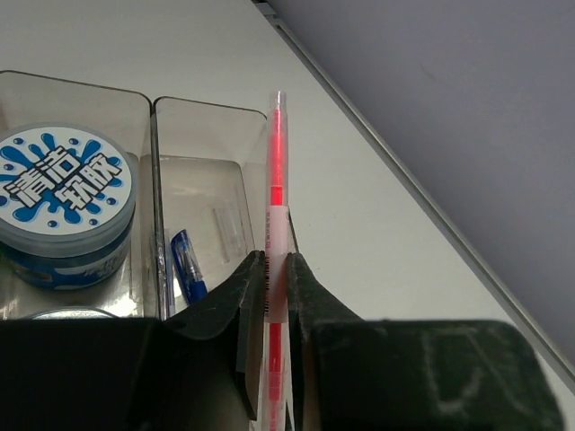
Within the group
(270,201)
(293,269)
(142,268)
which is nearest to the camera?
(293,269)

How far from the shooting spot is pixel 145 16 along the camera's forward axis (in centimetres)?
33.5

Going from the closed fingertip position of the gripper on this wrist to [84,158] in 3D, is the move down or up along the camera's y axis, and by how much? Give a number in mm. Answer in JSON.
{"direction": "up", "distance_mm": 46}

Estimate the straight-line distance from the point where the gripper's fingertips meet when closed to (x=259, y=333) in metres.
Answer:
0.039

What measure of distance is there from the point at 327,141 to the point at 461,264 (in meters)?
0.188

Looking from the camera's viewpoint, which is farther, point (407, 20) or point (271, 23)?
point (271, 23)

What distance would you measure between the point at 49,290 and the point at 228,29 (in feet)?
1.044

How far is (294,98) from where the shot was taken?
374 millimetres

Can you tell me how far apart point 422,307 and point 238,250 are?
174mm

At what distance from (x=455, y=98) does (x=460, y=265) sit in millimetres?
178

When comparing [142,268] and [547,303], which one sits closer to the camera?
[142,268]

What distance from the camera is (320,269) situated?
284 mm

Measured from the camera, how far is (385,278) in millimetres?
309

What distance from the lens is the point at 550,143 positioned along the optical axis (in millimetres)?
332

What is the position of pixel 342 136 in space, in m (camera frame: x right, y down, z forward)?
(0.057, -0.090, 0.378)

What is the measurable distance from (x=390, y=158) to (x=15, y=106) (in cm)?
35.4

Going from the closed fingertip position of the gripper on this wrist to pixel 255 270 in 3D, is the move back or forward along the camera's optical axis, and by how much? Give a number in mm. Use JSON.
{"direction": "back", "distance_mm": 32}

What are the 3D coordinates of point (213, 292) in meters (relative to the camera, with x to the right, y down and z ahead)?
(-0.021, 0.020, 0.098)

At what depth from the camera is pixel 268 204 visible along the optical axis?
0.152 metres

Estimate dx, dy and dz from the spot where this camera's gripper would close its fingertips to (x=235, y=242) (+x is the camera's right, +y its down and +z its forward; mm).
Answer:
(-34, 0, 112)

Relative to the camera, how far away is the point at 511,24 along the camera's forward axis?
1.037 ft

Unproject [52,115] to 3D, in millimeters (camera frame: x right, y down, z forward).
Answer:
(-138, -61, 203)

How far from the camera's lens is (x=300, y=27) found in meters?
0.473

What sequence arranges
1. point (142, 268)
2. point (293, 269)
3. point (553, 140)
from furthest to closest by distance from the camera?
point (553, 140)
point (142, 268)
point (293, 269)

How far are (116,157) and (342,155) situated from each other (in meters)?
0.239

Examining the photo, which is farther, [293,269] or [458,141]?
[458,141]

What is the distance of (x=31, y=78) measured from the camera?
18.9 cm
